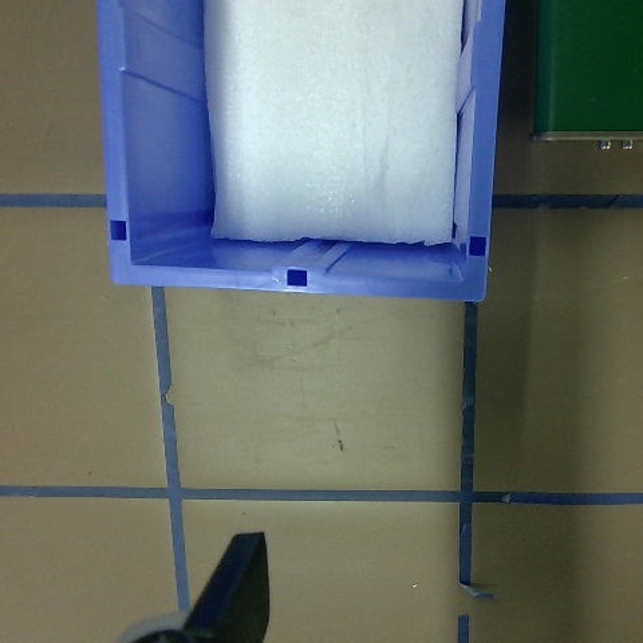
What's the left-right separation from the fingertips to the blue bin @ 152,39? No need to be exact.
6 in left, roughly.
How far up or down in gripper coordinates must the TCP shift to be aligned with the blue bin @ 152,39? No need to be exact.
The gripper's vertical error to the blue bin @ 152,39, expressed in its own frame, is 8 in up.
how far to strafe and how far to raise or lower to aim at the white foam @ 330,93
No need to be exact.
Needs 2 in left and 7 in up to point at the white foam @ 330,93.
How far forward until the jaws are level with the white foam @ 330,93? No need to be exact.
Roughly 11 in ahead of the tips.
